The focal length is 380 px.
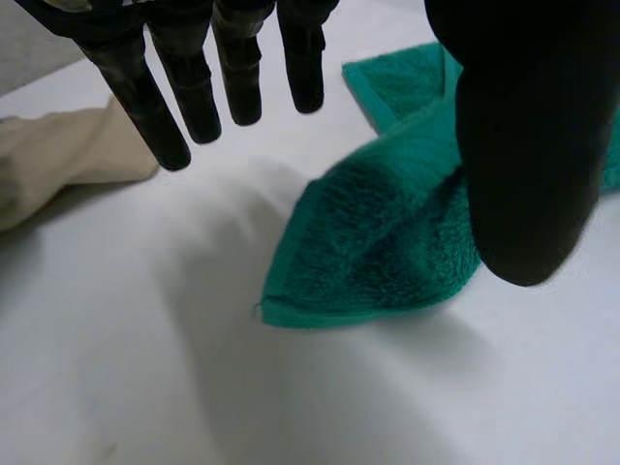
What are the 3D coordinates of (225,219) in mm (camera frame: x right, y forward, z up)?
(-49, 219, 9)

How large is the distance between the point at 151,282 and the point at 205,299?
0.120 ft

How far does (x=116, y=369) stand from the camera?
0.166 m

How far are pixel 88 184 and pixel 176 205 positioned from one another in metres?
0.088

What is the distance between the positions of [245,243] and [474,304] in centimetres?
11.5

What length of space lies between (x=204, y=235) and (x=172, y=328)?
5.8cm

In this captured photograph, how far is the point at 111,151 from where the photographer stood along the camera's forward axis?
269 mm

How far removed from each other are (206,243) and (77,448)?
105 mm

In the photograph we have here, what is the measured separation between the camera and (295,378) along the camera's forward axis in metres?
0.147

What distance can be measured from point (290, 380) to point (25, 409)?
117 mm

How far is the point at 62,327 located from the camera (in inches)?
7.39

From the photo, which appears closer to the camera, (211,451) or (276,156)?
(211,451)

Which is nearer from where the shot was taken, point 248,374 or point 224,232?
point 248,374

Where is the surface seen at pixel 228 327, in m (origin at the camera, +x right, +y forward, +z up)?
(-0.037, 0.169, -0.041)

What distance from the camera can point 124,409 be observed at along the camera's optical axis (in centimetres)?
15.3

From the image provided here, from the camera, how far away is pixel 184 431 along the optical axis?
143 mm

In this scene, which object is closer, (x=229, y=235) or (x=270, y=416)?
(x=270, y=416)

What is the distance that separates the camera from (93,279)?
8.16 inches

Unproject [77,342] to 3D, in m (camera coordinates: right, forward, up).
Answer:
(-0.111, 0.180, -0.051)

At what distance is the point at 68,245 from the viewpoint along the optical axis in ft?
0.760

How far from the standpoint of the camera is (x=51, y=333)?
18.7 centimetres
